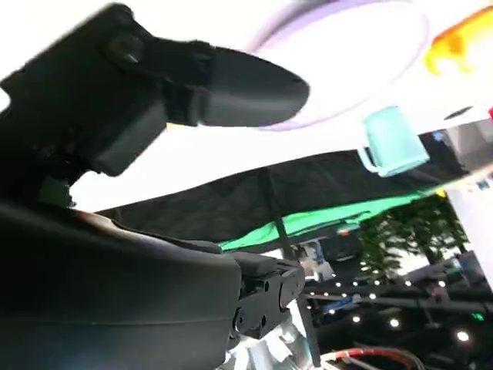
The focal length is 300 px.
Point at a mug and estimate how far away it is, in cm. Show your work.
Location: (392, 142)
Endpoints: (360, 157), (414, 129)
Size in the image = sqrt((414 - 360)^2 + (157 - 129)^2) = 61 px
Real size: about 9.3 cm
Distance = focal length * real size / size in the image = 300 * 9.3 / 61 = 45.7 cm
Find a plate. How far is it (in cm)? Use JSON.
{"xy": [347, 54], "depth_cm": 29.4}
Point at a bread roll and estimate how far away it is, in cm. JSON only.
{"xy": [462, 46], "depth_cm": 30.5}
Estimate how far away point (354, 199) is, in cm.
96.1
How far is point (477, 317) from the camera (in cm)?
396.9
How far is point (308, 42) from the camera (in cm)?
26.3
